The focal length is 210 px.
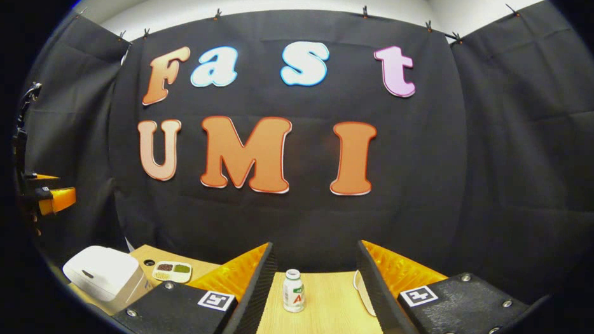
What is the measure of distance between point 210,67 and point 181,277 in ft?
3.115

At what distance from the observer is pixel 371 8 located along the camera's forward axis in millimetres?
706

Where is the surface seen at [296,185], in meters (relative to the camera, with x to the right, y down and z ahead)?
(-0.004, 0.077, 0.745)

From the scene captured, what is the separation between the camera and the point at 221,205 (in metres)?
0.759

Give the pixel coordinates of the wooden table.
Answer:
(322, 322)

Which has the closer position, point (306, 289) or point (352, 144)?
point (306, 289)

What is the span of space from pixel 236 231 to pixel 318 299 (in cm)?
43.3

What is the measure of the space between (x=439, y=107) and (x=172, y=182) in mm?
1226

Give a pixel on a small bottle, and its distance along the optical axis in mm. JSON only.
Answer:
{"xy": [293, 290], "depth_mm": 434}

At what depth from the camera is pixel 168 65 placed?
711 mm

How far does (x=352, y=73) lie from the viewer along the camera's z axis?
2.334 feet

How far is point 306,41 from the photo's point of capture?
697 mm

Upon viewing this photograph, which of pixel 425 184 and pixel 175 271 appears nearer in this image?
pixel 175 271

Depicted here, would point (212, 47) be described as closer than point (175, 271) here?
No

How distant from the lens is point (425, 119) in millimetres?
721

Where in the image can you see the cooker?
[101, 272]

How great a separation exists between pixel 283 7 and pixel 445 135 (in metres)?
1.035

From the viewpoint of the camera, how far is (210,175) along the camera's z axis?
2.440 feet

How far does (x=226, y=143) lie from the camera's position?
0.733m

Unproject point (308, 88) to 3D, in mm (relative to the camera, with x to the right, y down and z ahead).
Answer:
(41, -336, 716)
